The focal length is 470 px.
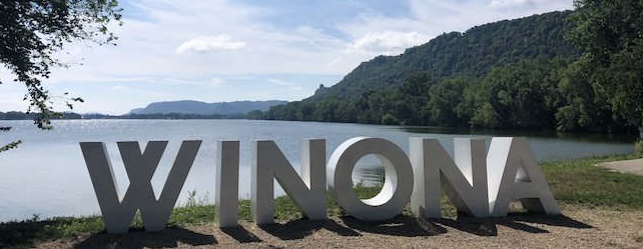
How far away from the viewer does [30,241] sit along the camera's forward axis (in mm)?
6957

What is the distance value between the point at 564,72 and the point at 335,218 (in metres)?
57.6

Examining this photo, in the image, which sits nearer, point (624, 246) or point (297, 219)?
point (624, 246)

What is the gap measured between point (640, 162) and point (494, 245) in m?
15.5

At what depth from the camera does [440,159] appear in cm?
897

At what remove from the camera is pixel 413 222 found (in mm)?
8646

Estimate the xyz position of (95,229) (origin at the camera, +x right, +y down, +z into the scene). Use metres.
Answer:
(-3.76, 1.75, 7.85)

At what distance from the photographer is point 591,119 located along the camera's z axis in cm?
5401

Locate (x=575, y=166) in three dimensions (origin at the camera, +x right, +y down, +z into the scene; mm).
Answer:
(9672, 1602, 18024)

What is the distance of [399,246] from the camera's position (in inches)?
272

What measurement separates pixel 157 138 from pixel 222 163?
2041 inches

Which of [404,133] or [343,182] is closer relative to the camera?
[343,182]

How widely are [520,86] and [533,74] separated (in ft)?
7.99

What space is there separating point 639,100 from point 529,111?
44633mm

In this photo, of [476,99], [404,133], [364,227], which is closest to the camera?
[364,227]

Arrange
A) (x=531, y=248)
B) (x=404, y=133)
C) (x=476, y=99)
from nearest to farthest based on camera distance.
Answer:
(x=531, y=248) < (x=404, y=133) < (x=476, y=99)

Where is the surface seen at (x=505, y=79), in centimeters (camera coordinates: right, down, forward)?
(2759, -677, 7099)

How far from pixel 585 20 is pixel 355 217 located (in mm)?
30013

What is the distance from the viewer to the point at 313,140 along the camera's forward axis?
853 centimetres

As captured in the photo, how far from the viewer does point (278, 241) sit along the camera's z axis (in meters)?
7.16

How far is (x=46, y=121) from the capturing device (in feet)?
29.7

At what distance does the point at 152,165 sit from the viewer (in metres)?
7.86

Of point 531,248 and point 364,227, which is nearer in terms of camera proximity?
point 531,248
